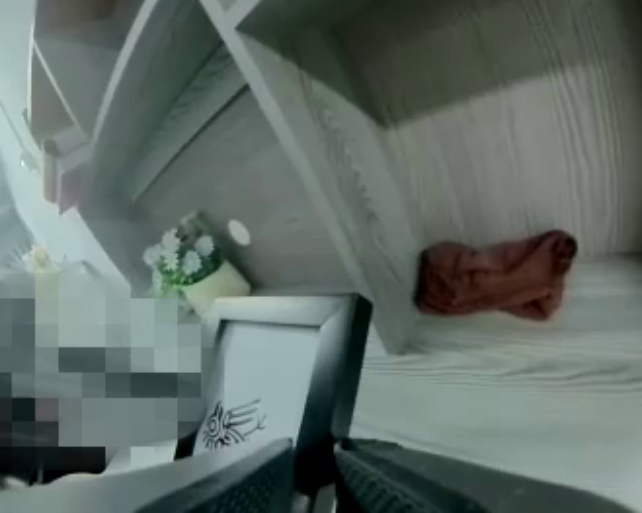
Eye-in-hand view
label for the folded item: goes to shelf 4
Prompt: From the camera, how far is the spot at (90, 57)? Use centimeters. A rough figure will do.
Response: 34 centimeters.

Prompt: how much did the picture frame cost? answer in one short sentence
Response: i can't tell its price from the photo.

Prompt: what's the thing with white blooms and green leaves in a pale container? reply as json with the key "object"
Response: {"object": "potted flowers"}

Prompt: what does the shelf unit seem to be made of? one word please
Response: wood

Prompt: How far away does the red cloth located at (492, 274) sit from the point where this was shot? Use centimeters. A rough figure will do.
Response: 24 centimeters.

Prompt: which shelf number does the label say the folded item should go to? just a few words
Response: shelf 4

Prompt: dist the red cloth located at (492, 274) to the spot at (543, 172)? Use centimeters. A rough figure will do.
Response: 10 centimeters.

